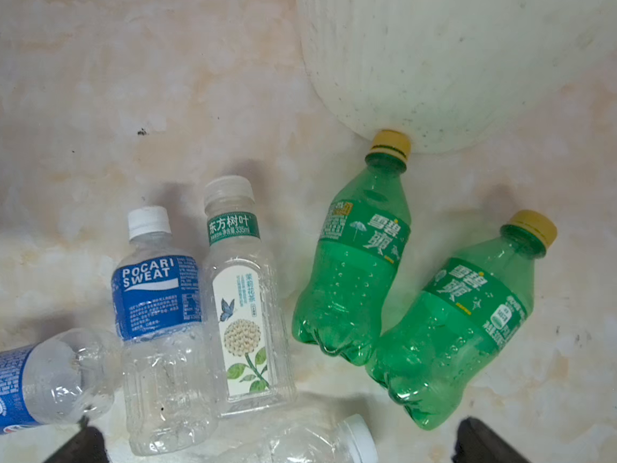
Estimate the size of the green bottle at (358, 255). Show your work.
Physical size ≈ 16.2 cm
Edges: (326, 353), (400, 133)
Size in the image = √((400 - 326)² + (353 - 133)²) = 232 px
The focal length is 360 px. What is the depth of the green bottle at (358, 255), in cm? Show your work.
Distance from the camera = focal length · physical size / size in the image = 360 · 16.2 / 232 = 25.1 cm
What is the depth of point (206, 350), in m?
0.24
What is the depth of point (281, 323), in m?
0.24
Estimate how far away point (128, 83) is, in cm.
34.5
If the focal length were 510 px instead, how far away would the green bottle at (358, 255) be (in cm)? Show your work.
Distance from the camera = focal length · physical size / size in the image = 510 · 16.2 / 232 = 35.6 cm
